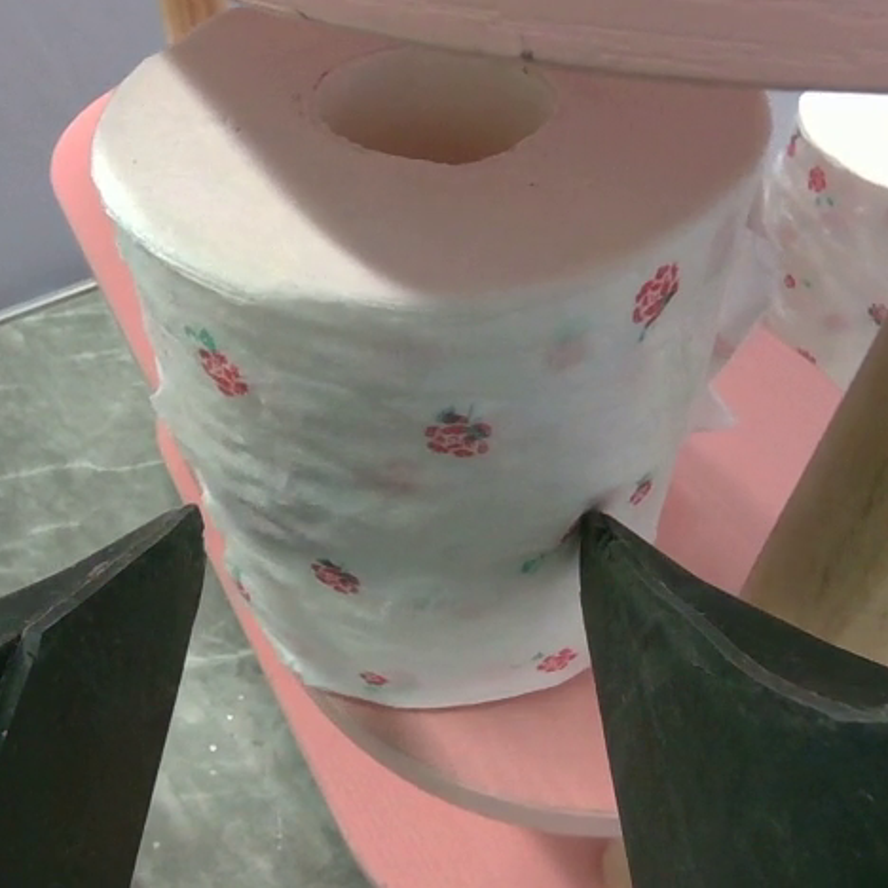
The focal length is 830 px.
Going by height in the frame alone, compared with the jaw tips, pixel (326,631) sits lower.
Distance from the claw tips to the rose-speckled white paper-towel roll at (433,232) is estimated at 6.4 cm.
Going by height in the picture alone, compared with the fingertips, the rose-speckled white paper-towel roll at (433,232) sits higher.
